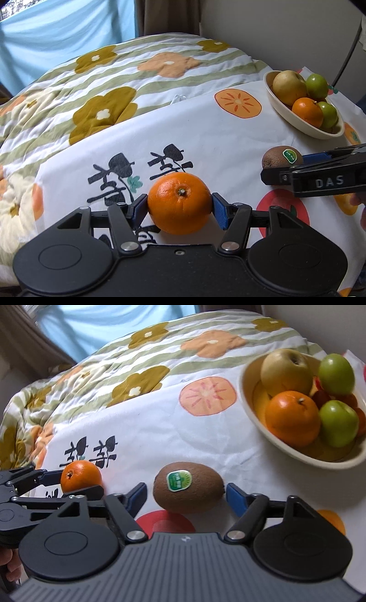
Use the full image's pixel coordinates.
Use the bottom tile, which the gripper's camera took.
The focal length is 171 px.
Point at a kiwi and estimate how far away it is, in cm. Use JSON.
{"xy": [188, 490], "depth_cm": 12.0}
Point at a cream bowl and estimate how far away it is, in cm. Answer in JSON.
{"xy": [296, 453], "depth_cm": 12.7}
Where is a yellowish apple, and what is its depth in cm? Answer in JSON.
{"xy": [286, 370], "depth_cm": 15.0}
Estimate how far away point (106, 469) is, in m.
0.210
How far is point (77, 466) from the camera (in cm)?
16.7
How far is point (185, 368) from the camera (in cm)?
57.9
